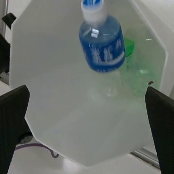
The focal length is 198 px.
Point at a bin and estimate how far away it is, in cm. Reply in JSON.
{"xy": [55, 109], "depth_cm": 31.1}
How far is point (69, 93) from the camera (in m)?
0.35
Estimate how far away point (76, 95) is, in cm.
35.8
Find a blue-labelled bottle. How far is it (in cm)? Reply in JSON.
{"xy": [102, 46], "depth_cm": 26.3}
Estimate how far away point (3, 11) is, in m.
0.74
